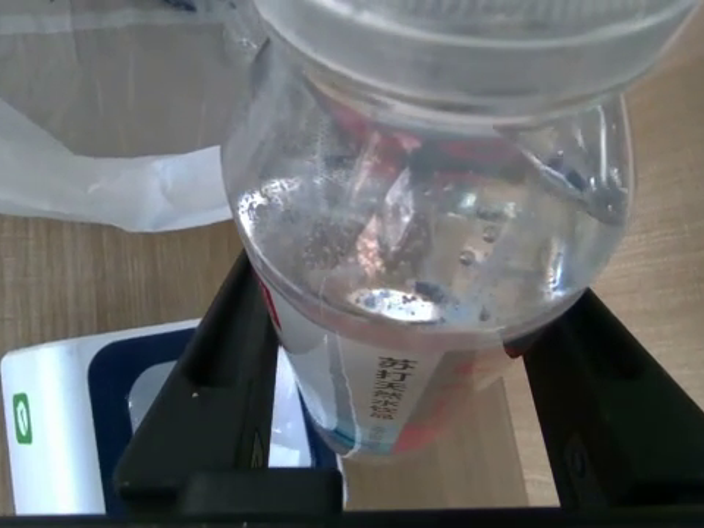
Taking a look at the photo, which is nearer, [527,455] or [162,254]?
[162,254]

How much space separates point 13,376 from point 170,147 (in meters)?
0.14

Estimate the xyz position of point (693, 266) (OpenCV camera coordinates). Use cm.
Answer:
(23.4, 0.1, 32.7)

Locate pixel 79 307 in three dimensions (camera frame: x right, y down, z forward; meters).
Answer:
(-0.122, 0.019, 0.213)

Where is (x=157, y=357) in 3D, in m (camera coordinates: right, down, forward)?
(-0.070, 0.033, 0.170)

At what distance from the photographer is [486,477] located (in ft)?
1.25

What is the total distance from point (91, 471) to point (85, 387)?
2.7 centimetres

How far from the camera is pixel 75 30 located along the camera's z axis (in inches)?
9.33

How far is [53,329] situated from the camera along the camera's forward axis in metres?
0.20

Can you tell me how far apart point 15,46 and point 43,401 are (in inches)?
6.53

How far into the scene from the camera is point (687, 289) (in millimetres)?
330

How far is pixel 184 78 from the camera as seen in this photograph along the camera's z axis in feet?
0.89

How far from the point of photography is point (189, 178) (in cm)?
18.7

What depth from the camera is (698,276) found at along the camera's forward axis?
32.5 cm

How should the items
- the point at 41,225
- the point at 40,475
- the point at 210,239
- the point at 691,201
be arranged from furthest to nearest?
the point at 691,201 → the point at 210,239 → the point at 41,225 → the point at 40,475

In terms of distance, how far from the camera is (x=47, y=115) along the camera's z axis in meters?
0.22

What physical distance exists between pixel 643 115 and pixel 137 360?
371 millimetres

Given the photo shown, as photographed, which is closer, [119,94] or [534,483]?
[119,94]

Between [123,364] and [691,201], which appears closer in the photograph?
[123,364]

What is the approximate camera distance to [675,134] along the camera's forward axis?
333mm

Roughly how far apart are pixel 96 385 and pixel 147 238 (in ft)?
0.33

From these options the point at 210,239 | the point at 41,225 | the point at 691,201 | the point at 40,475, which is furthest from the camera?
the point at 691,201

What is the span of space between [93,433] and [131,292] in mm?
89
